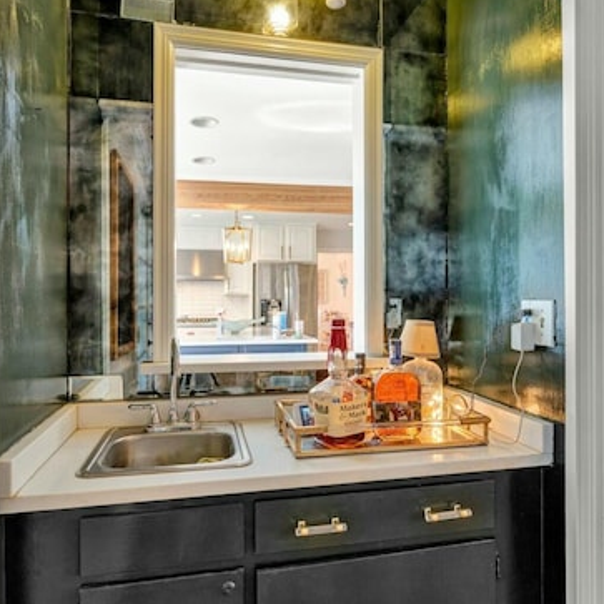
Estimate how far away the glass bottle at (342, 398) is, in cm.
141.6
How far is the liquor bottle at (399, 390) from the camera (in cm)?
153.6
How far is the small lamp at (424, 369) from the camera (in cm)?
163.5
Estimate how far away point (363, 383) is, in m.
1.591
